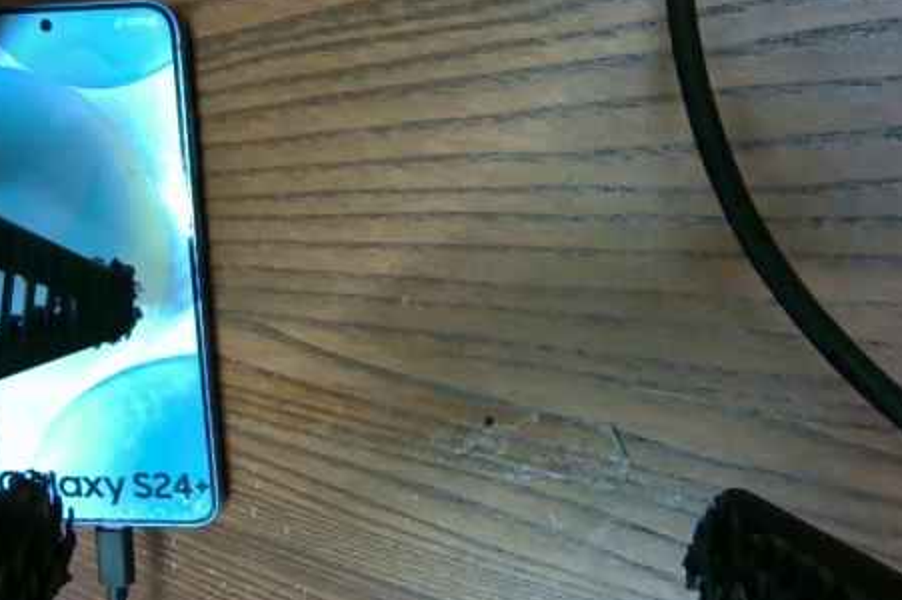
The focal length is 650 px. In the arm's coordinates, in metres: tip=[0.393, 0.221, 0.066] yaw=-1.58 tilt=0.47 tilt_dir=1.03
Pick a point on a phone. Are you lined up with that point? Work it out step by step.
Phone: pixel (57, 77)
Going straight down, the gripper lands at: (516, 369)
Gap right in the image ≈ -0.130 m
Gap up in the image ≈ 0.074 m
Image right, in the arm's axes = (cos(yaw), sin(yaw)) = (cos(-1.58), sin(-1.58)) = (-0.009, -1.000)
Image up, in the arm's axes = (-sin(yaw), cos(yaw)) = (1.000, -0.009)
Move = gap right * image right + gap up * image up = -0.130 * (-0.009, -1.000) + 0.074 * (1.000, -0.009) = (0.075, 0.129) m
Goal = tip + move = (0.393, 0.221) + (0.075, 0.129) = (0.468, 0.350) m
Length of the move = sqrt(0.075^2 + 0.129^2) = 0.149 m
Lined up (within 0.02 m)? 0.149 >= 0.02, so no
